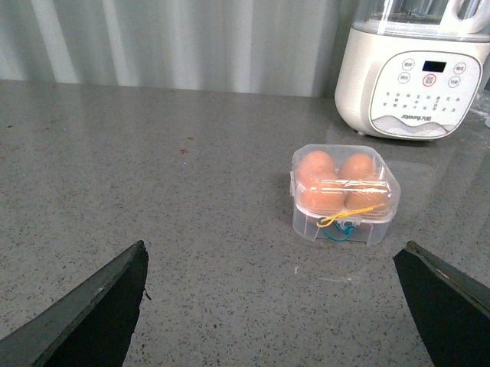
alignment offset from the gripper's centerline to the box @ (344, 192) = right: 9 centimetres, down: 8 centimetres
